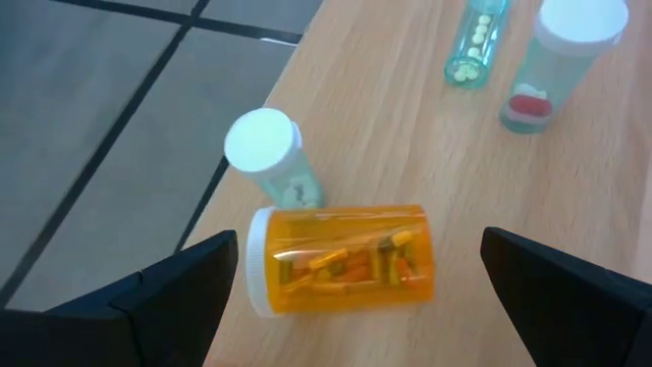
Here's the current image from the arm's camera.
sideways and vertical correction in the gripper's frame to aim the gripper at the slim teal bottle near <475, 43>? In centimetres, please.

Aligning the claw with the slim teal bottle near <475, 43> in the gripper's frame takes 6.9 cm right and 6.8 cm up.

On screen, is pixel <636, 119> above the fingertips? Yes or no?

Yes.

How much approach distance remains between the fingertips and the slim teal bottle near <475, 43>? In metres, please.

Around 0.099 m forward.

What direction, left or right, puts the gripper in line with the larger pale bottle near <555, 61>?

Right!

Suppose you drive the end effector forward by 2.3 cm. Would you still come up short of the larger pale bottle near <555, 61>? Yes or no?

yes

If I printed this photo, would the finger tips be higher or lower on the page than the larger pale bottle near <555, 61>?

In the photo, the finger tips appear lower than the larger pale bottle near <555, 61>.

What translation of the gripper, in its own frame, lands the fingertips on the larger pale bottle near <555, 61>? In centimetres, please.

Shift 7.5 cm right, 5.8 cm up and 3.6 cm forward.

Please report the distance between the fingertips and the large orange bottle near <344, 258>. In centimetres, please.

1.7 cm from the fingertips.

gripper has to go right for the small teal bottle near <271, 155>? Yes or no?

no

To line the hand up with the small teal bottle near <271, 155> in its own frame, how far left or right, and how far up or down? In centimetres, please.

To line the gripper up with the small teal bottle near <271, 155> in its own frame, it should move 3.0 cm left and 2.6 cm up.

